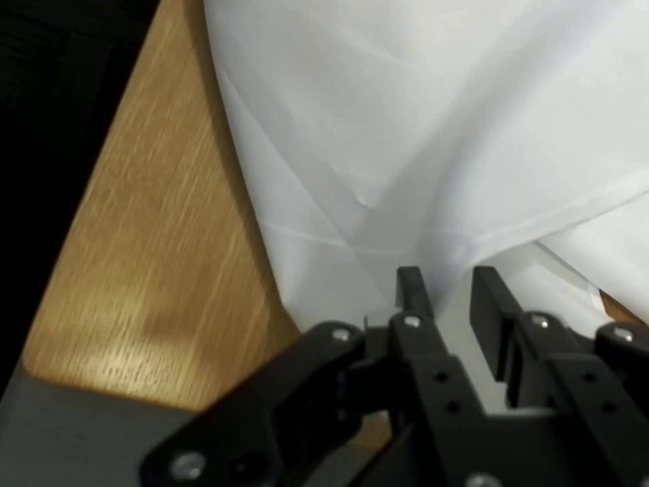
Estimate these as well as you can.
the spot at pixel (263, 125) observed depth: 252 mm
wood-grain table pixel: (162, 224)
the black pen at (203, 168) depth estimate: Black pen not visible
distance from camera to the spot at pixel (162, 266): 265 mm
